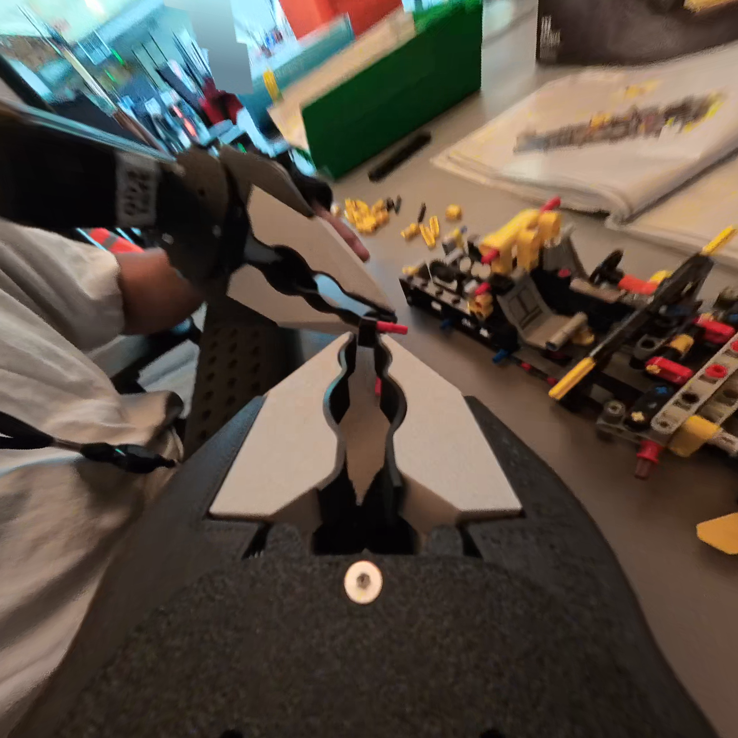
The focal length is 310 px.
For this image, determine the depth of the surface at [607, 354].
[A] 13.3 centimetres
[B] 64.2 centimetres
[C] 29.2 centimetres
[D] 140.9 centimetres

A

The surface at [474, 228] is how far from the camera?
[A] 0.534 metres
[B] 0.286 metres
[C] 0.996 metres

B

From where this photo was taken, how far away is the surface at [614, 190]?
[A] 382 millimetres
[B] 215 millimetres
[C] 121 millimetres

B

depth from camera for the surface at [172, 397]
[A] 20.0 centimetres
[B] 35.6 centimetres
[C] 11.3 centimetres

B

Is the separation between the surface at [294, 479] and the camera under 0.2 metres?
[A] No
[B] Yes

B

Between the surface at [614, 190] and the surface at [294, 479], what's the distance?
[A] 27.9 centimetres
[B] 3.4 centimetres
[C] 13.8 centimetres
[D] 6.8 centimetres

A

